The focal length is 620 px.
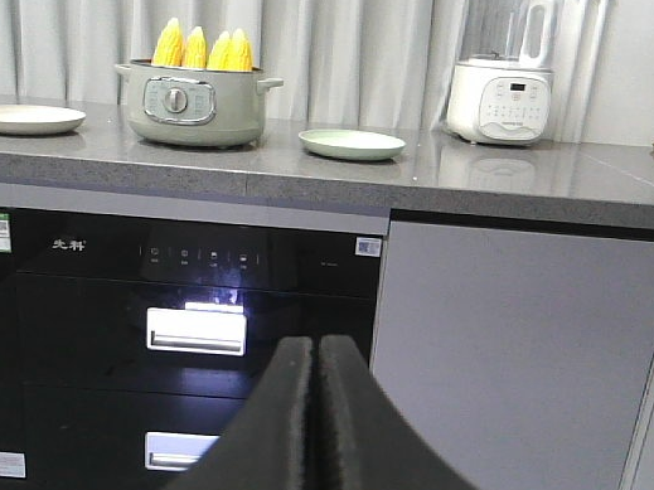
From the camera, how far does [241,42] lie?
45.64 inches

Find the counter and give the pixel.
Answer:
(509, 185)

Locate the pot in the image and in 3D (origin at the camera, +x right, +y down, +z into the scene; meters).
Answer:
[194,103], at (-0.217, -0.232, 1.017)

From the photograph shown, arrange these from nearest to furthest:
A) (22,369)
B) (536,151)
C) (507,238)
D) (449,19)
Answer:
(507,238) → (22,369) → (536,151) → (449,19)

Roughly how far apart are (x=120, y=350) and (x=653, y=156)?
119.9 cm

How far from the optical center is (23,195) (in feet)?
3.17

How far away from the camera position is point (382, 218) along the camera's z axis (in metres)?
0.98

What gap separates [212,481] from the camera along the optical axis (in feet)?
0.23

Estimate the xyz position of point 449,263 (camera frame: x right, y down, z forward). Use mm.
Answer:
(195, 30, 1001)

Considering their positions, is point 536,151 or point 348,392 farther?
point 536,151

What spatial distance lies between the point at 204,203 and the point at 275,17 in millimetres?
714

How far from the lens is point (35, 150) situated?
3.168 ft

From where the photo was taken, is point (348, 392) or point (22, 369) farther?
point (22, 369)

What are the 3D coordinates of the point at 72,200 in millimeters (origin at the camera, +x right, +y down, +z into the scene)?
(-397, -69, 971)

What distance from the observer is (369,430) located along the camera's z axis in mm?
84

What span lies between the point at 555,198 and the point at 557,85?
677mm

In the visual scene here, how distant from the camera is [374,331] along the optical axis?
1.05 m

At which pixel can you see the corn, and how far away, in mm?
(202, 48), 1191 mm

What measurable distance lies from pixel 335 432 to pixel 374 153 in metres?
1.00

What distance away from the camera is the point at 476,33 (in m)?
1.45
